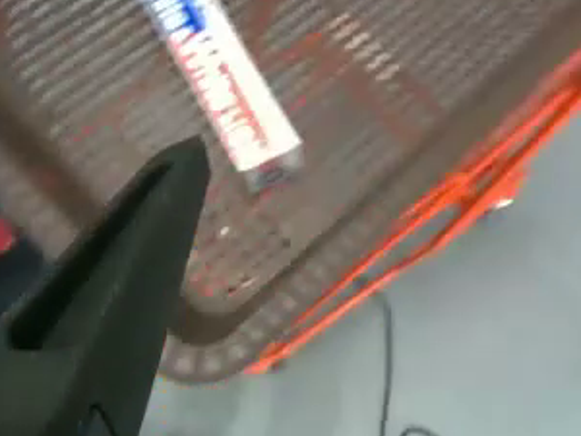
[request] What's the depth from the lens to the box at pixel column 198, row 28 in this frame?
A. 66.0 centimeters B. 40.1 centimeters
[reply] B. 40.1 centimeters
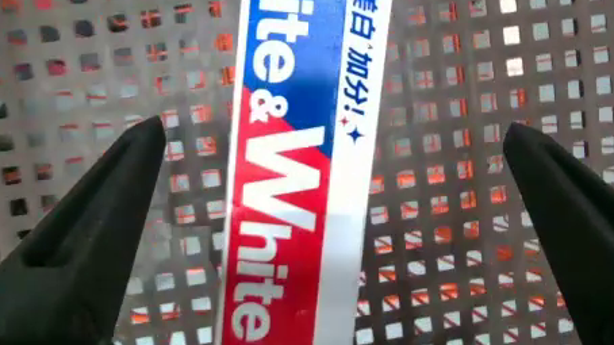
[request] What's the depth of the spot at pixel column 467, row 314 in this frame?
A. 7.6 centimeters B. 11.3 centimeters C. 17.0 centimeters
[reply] C. 17.0 centimeters
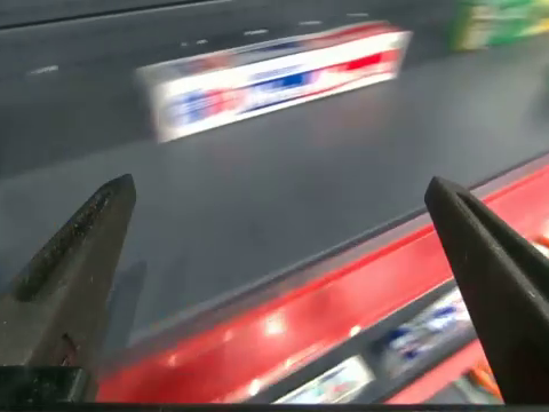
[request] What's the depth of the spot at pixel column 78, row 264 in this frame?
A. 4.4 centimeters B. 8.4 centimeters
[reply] B. 8.4 centimeters
